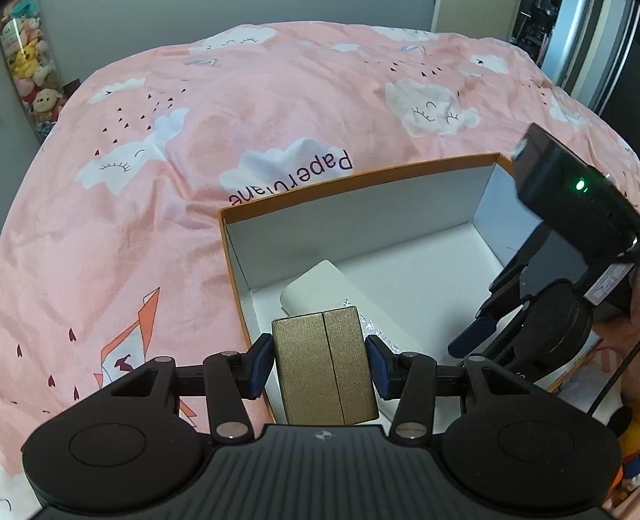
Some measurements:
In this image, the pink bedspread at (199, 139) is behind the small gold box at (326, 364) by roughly 203 millimetres.
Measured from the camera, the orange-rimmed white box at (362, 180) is 249 millimetres away.
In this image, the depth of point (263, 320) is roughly 284 millimetres.
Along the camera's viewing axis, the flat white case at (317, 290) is 251 millimetres out.
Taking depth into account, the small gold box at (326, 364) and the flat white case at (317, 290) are 122 millimetres apart.
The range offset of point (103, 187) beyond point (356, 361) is 210 millimetres.
